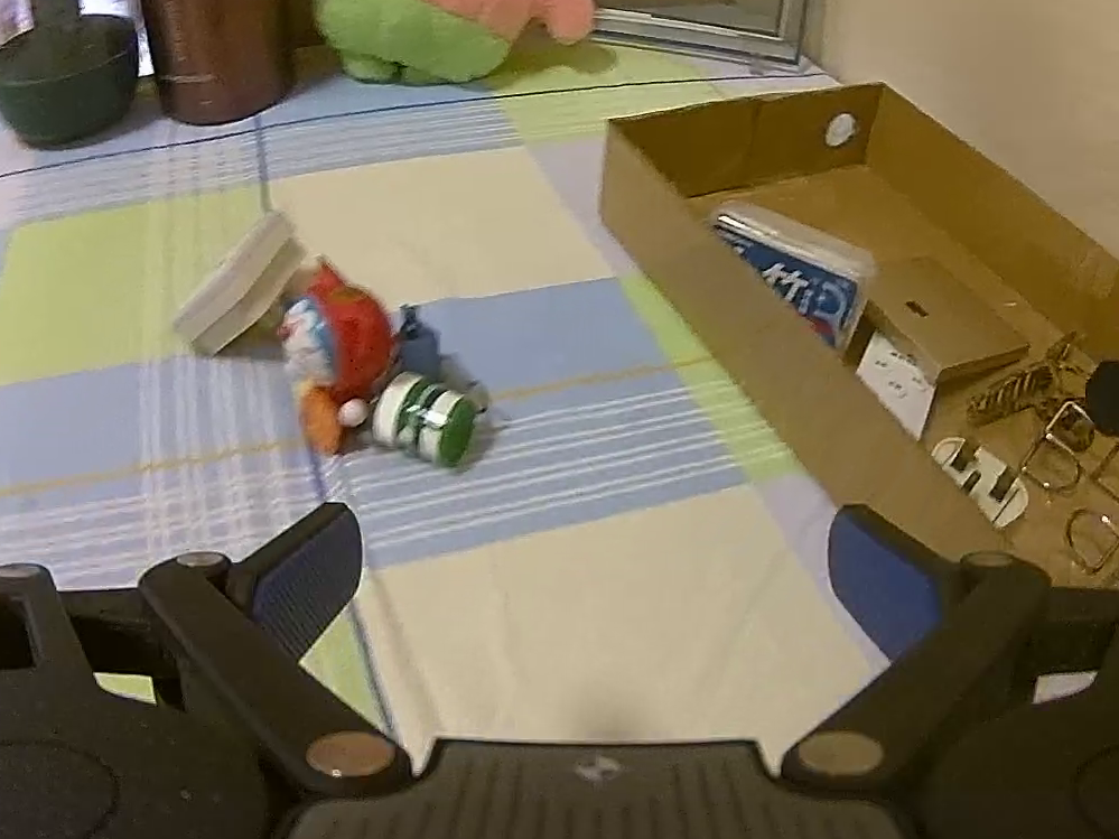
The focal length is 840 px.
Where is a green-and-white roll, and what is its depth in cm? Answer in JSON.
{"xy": [430, 425], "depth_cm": 32.6}
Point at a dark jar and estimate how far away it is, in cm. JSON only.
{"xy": [55, 33], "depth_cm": 47.5}
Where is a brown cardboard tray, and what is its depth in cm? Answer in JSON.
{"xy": [677, 229], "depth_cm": 40.0}
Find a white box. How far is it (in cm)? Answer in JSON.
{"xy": [242, 287], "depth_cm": 34.7}
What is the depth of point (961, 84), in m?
0.551
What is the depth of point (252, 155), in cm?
51.5
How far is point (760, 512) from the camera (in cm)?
33.8
